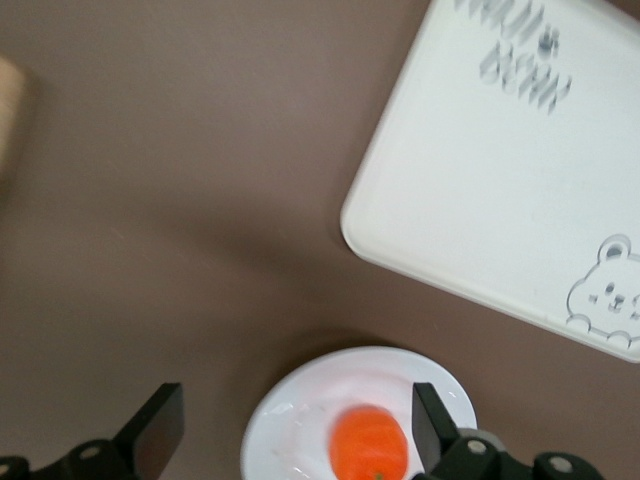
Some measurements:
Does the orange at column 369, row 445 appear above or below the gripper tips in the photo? Below.
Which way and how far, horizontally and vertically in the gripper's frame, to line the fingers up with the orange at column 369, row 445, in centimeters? 5.1 cm to the right; 13.3 cm down.
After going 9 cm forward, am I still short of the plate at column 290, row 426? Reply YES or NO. YES.
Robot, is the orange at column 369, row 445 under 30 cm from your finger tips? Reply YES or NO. YES.
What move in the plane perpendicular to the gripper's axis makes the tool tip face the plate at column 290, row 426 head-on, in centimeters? 2.2 cm to the left; 13.3 cm down.
